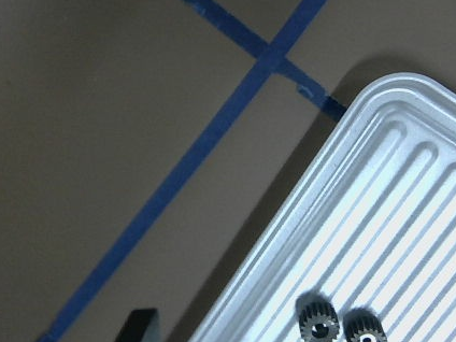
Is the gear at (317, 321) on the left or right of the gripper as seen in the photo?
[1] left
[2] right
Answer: [2] right
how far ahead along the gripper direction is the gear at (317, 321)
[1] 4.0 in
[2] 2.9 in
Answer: [1] 4.0 in
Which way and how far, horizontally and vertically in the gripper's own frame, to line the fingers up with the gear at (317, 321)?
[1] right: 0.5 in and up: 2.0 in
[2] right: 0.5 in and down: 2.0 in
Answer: [2] right: 0.5 in and down: 2.0 in
